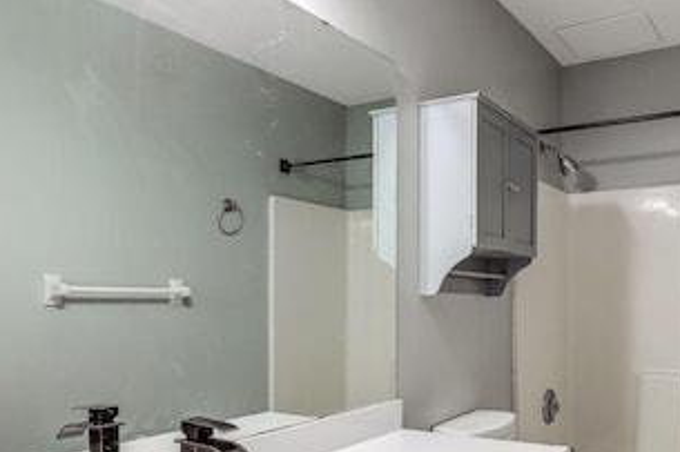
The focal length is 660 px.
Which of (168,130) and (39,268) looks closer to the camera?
(39,268)

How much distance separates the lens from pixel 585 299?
3333mm

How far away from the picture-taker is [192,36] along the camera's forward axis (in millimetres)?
1486

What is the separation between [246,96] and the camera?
5.26 ft

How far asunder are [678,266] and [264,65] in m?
2.41

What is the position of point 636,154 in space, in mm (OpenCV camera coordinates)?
(1526, -360, 3330)

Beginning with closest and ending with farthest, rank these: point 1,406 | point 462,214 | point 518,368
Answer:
point 1,406 → point 462,214 → point 518,368

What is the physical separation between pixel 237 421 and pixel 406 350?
743 mm

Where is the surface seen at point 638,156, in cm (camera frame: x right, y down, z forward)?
(154, -35, 332)

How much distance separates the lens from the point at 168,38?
143 cm

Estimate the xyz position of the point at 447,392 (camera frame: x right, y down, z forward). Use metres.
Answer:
(0.38, 0.59, 2.25)

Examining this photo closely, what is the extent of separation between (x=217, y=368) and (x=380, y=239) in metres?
0.72

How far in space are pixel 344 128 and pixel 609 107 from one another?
210cm

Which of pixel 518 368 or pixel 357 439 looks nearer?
pixel 357 439

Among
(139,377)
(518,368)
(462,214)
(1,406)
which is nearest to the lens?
(1,406)

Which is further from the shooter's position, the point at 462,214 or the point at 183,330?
the point at 462,214

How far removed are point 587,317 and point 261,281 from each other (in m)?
2.29

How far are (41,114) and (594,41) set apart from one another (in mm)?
2762

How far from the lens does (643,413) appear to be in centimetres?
308

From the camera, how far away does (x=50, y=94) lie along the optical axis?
1.20 metres

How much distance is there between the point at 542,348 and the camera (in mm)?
3035

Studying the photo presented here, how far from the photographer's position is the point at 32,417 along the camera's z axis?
3.64 feet

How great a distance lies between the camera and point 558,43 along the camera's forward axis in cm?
326
